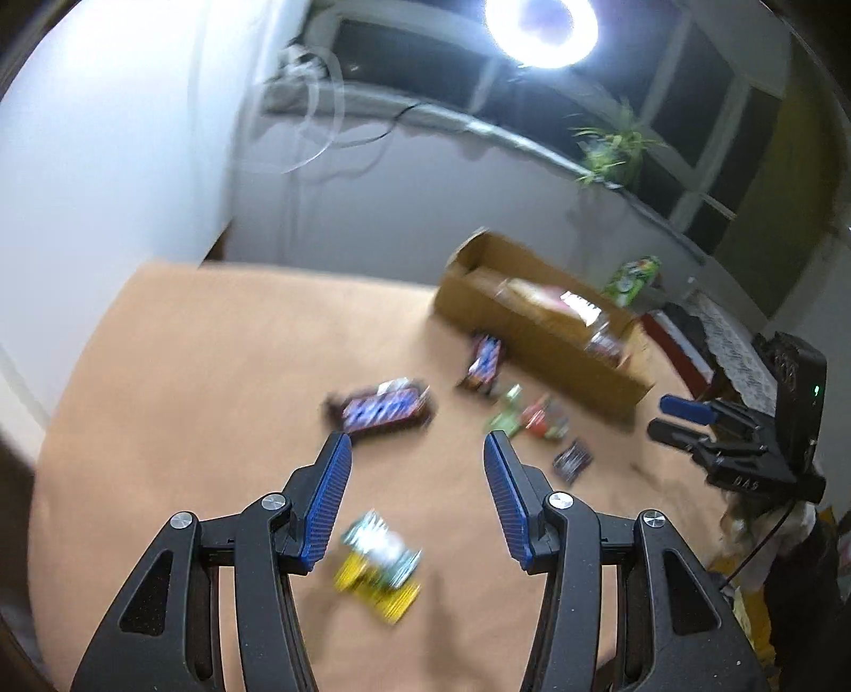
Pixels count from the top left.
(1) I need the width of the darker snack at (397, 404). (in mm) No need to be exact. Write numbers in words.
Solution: Thirty-four millimetres
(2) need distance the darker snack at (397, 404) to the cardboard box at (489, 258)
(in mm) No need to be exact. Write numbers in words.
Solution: Two hundred ninety millimetres
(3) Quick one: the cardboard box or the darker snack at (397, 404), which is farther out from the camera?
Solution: The cardboard box
